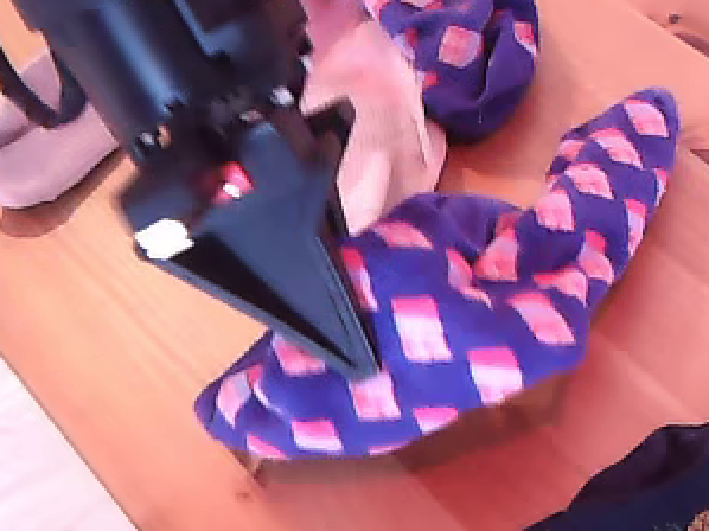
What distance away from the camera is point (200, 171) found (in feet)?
0.931

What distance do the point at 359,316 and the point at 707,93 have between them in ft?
0.751

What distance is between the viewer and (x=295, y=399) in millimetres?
352

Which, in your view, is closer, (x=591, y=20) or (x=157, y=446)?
(x=157, y=446)

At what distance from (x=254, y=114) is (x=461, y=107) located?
0.179 m

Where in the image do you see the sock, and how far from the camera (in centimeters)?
(456, 290), 34.4 centimeters

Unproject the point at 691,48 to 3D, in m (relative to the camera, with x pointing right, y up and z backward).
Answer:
(0.155, 0.100, -0.491)

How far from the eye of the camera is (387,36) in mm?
477

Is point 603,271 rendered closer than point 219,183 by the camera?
No

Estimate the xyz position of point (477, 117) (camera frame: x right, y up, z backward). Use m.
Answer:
(0.053, 0.063, -0.462)

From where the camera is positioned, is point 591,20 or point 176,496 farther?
point 591,20

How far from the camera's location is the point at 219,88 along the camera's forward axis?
11.53 inches

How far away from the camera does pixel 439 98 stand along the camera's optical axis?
0.457 metres

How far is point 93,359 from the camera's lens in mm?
447

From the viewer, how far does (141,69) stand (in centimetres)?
29.1

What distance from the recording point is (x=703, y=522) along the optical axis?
1.037ft

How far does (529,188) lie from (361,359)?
154 mm

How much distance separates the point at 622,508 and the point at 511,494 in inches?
2.55
